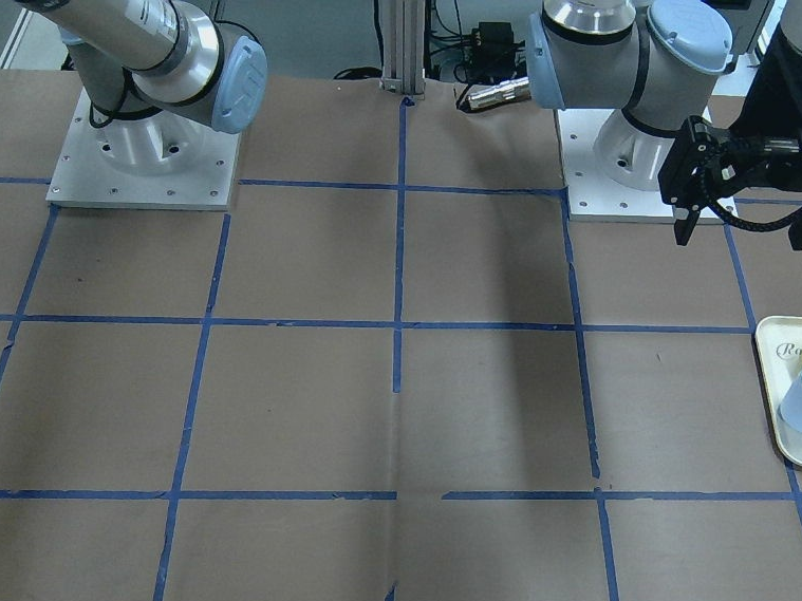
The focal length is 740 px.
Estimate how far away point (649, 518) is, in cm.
85.3
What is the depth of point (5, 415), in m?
0.877
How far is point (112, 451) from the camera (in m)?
0.863
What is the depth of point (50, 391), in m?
0.900
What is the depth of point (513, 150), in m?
1.137
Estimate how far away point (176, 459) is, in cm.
86.3
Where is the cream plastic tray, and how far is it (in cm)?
(782, 342), 98.1 cm
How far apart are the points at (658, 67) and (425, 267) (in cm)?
39.5
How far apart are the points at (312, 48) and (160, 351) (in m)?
1.683
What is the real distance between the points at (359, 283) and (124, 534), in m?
0.426
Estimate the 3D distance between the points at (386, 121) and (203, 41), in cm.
36.1
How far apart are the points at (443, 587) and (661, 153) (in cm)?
67.8
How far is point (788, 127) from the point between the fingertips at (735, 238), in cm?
13.3
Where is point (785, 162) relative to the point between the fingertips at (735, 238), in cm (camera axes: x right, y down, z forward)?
-3.7, -0.9, -16.9
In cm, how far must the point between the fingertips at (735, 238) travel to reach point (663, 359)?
38.5
